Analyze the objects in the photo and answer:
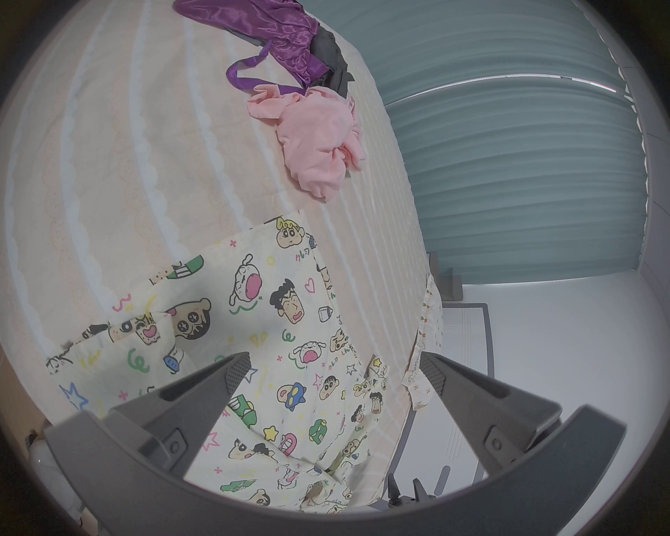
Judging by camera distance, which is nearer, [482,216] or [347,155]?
[347,155]

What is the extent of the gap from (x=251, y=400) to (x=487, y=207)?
1.68 m

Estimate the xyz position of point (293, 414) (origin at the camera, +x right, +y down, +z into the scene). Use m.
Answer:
(-0.058, 0.212, 0.214)

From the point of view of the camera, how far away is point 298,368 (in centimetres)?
23.2

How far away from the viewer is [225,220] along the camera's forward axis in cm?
17.3

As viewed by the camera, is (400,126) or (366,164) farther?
(400,126)

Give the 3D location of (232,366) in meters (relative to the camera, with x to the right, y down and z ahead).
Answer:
(-0.046, 0.045, 0.070)

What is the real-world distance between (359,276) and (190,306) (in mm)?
319

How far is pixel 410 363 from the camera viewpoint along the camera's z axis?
69.3 centimetres

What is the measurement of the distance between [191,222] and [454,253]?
1.77 metres

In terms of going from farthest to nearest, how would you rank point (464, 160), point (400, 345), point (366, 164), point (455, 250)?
point (455, 250) > point (464, 160) > point (400, 345) > point (366, 164)

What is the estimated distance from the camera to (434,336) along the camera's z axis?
82.9 centimetres

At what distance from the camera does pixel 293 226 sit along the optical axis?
0.793 feet

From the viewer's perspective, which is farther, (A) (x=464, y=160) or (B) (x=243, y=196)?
(A) (x=464, y=160)

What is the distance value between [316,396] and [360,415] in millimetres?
199

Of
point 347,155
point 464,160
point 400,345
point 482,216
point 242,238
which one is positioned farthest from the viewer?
point 482,216

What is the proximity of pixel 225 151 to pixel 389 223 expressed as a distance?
20.85 inches

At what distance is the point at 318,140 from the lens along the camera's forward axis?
216mm

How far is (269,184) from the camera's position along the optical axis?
0.22m

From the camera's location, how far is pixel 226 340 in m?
0.16

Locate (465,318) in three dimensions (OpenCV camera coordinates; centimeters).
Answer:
(101.2, 38.3, 117.0)

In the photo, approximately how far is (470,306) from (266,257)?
160.6 cm

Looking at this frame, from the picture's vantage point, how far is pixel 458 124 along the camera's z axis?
0.87m
